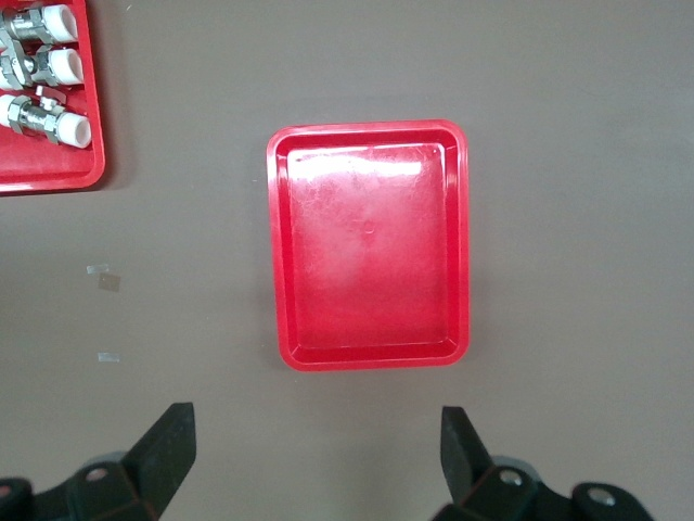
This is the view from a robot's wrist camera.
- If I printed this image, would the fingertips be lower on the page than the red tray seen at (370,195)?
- Yes.
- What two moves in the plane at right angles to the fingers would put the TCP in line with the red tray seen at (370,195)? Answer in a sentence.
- Move 0.043m to the right and 0.102m up to align with the red tray seen at (370,195).
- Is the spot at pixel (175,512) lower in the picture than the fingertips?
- Yes.
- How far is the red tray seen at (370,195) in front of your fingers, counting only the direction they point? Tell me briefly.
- Roughly 0.432m.
